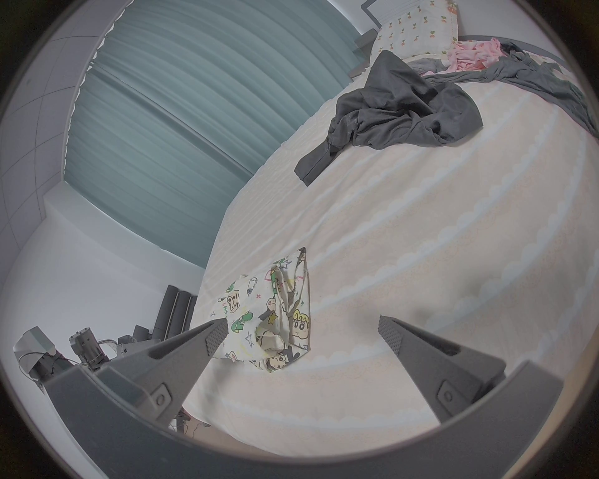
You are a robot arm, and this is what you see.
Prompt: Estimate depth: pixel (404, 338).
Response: Approximately 0.065 meters

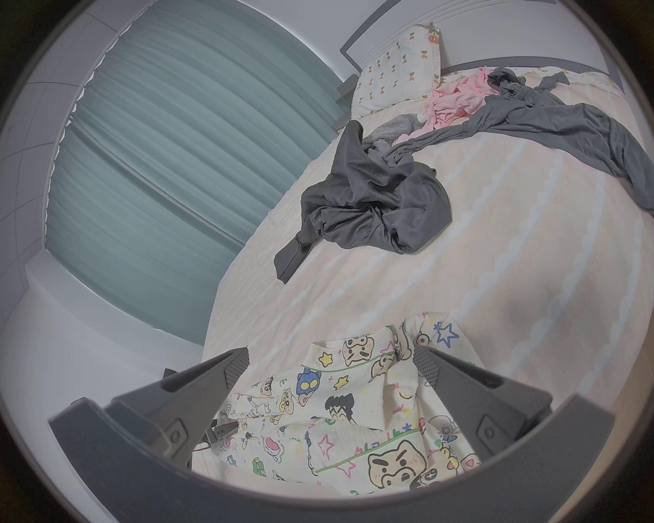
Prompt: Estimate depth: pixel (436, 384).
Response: Approximately 0.067 meters

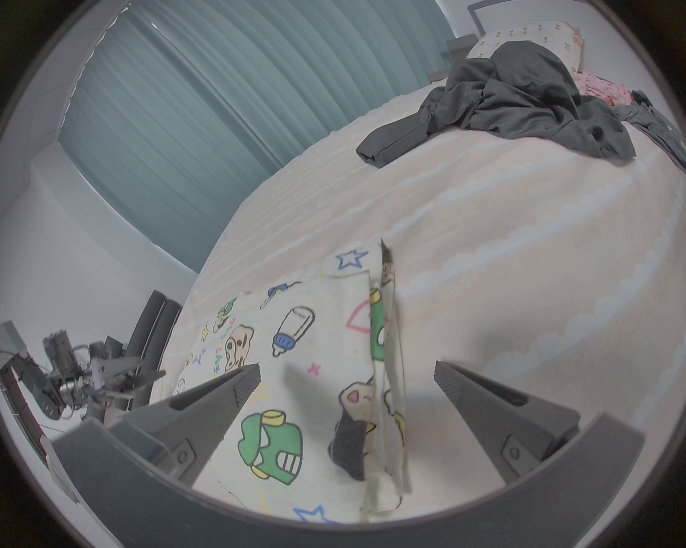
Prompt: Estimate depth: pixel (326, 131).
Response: Approximately 1.110 meters

